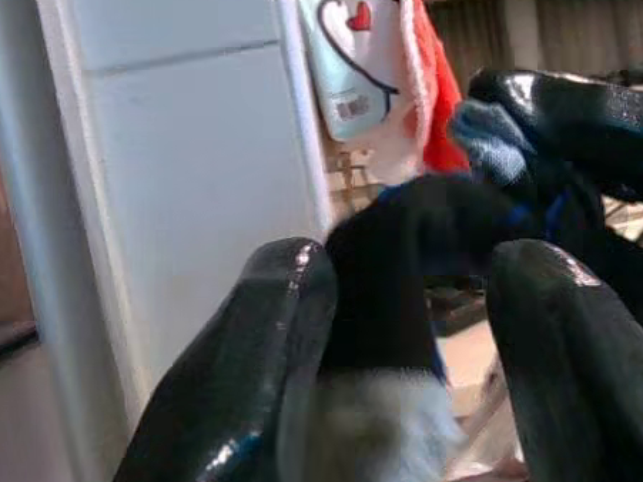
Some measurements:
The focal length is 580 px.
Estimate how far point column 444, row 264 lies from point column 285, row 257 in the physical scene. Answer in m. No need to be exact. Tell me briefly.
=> Measured point to point, point column 285, row 257 and point column 444, row 264 are 0.06 meters apart.
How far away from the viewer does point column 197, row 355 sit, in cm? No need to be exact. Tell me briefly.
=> The range from the camera to point column 197, row 355 is 7 centimeters.
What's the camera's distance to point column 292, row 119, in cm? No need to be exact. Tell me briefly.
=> From the viewpoint of this photo, point column 292, row 119 is 37 centimeters away.
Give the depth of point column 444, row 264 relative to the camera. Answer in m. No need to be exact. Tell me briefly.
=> In this image, the depth of point column 444, row 264 is roughly 0.14 meters.
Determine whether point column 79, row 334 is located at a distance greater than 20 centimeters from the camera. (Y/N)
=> Y
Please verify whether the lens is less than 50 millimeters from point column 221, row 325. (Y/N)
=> N
